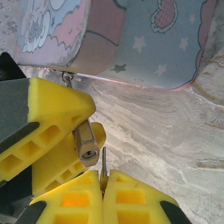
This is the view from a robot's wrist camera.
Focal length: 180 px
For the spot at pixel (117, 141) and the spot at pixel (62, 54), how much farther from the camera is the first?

The spot at pixel (117, 141) is 8.2 cm farther back.

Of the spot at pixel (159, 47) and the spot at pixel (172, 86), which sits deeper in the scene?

I think the spot at pixel (172, 86).

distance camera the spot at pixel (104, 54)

It's 7.1 cm away.

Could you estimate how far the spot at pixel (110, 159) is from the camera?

It's about 16.0 cm away.

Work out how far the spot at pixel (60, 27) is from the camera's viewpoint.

The spot at pixel (60, 27) sits about 7.7 cm away.

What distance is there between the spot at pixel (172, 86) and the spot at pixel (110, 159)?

Somewhere around 8.5 cm.

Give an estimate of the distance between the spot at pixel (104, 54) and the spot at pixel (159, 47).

Looks like 2.9 cm.

